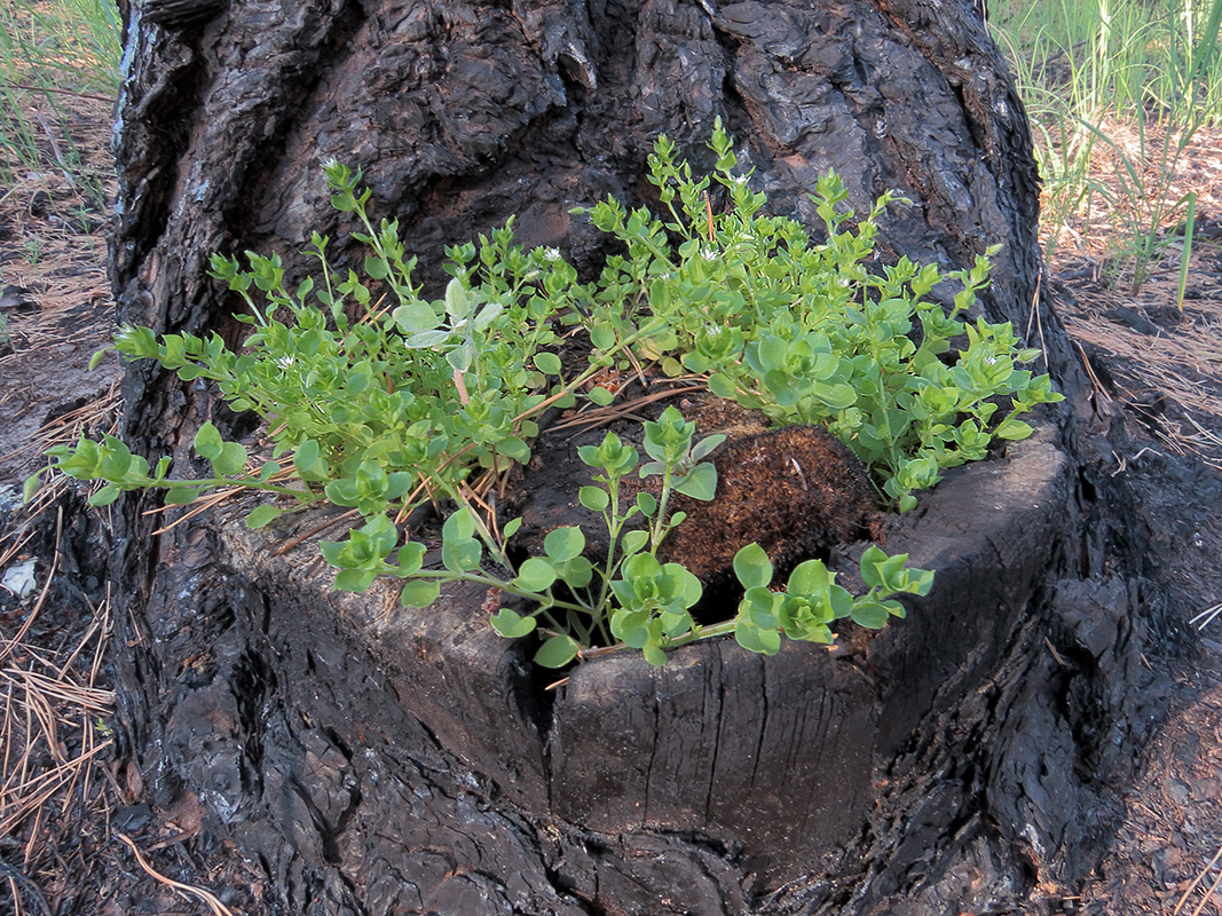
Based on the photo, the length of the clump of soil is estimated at 8.7 centimetres.
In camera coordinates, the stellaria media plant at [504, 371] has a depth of 42.1 centimetres.
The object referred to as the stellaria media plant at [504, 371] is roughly 41.6 centimetres long.
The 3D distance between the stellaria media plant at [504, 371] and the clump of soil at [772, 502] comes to 12.0 centimetres.
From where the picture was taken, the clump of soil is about 40.9 centimetres away.
